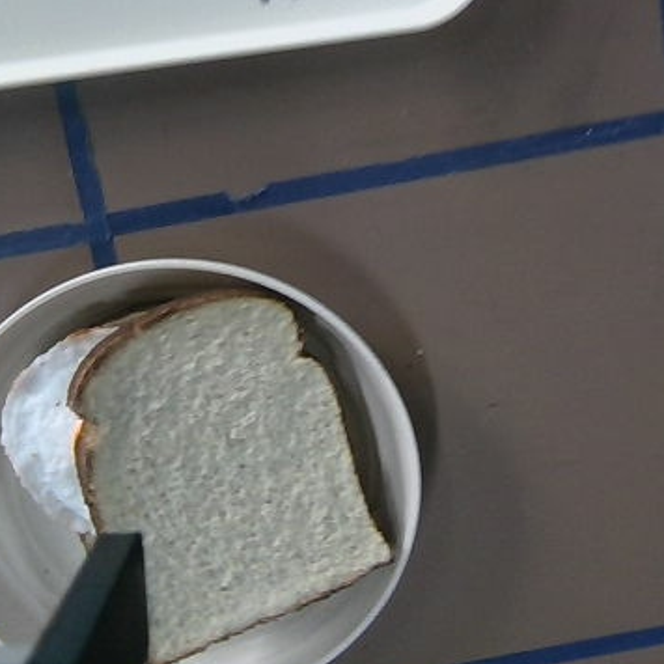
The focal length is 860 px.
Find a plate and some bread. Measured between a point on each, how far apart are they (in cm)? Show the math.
Plate: at (10, 560), depth ≈ 36.8 cm
Bread: at (213, 452), depth ≈ 33.4 cm
Offset in the image plane ≈ 10.7 cm
Depth offset = 36.8 - 33.4 = 3.4 cm
Distance = √(offset in the image plane² + depth offset²) = √(10.7² + 3.4²) = 11.2 cm
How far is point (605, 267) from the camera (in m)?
0.366
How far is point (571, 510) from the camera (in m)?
0.388
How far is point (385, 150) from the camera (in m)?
0.351
